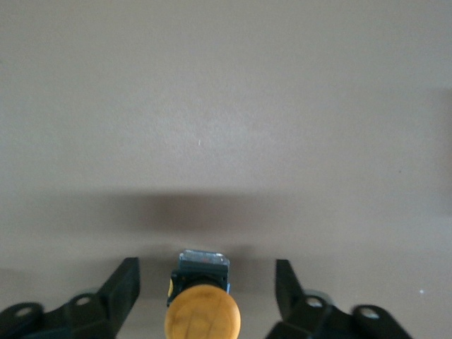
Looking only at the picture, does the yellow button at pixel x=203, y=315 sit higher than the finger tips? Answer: No.
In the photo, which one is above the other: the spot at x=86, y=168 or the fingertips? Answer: The spot at x=86, y=168.
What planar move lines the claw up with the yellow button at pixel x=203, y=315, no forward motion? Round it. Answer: 0.00 m to the left / 0.01 m down.
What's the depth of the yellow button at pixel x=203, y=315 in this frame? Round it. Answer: About 0.14 m.
